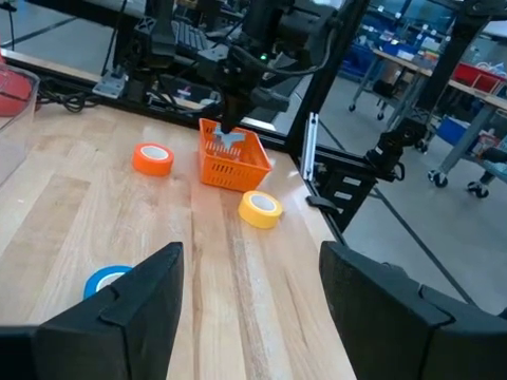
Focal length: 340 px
**Question:** Going sideways, which direction moves the gripper toward the orange-red tape roll: right or left?
**Answer:** left

**Question:** Please indicate whether the yellow tape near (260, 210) is to the left or right of the robot's gripper in the image.
**Answer:** right

**Question:** where is the orange basket near (236, 167) relative to the yellow tape near (260, 210) in camera left/right, up/down, forward/back terms?
**Answer:** left 3.2cm, up 6.4cm and forward 4.4cm

**Question:** Is 25cm forward too short, in the sense that the gripper's fingertips would stop short of the orange-red tape roll? Write 1 for yes and 0 for no.
**Answer:** 1

